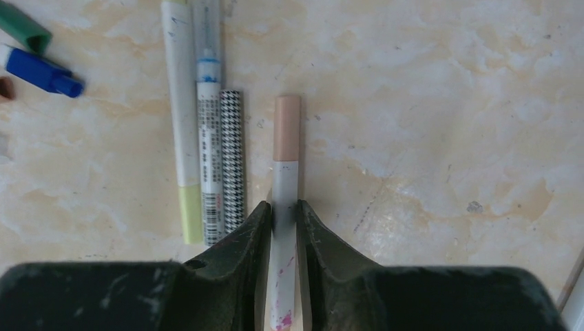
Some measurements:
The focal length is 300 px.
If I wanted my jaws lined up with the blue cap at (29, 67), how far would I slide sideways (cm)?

12.6 centimeters left.

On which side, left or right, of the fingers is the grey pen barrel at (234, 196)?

Left!

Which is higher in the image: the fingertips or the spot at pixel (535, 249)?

In the image, the fingertips appear higher than the spot at pixel (535, 249).

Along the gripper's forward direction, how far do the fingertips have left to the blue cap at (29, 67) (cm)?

Around 5.2 centimeters forward.

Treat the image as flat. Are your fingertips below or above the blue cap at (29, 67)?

In the image, the fingertips are below the blue cap at (29, 67).

